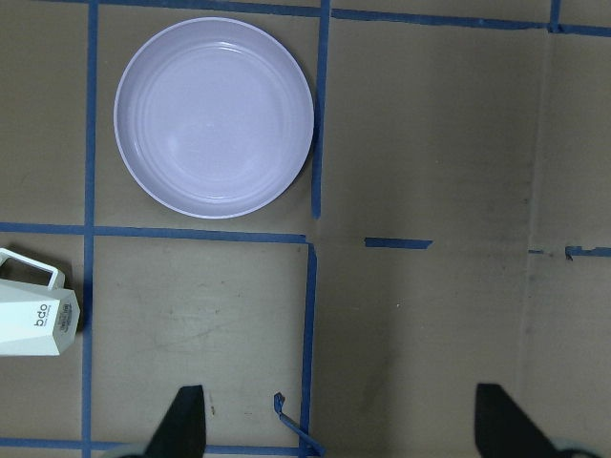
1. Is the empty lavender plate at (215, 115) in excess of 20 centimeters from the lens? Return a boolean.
True
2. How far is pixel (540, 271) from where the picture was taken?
49.0 centimeters
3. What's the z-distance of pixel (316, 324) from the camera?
48.8 centimeters
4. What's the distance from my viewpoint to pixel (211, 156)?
46.8 centimeters
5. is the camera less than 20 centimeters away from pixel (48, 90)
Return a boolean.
False
